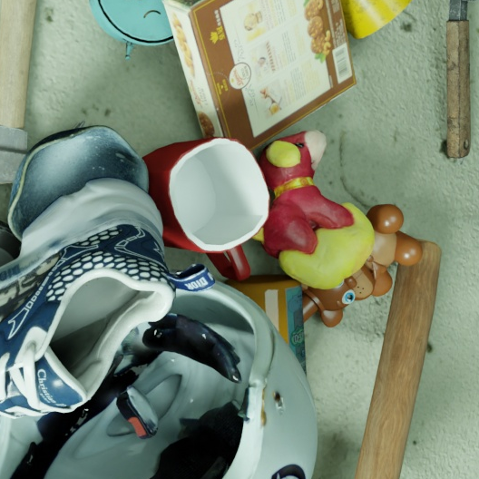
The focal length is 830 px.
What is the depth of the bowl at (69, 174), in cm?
62.3
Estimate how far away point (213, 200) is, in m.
0.63
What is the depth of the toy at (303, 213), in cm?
70.2
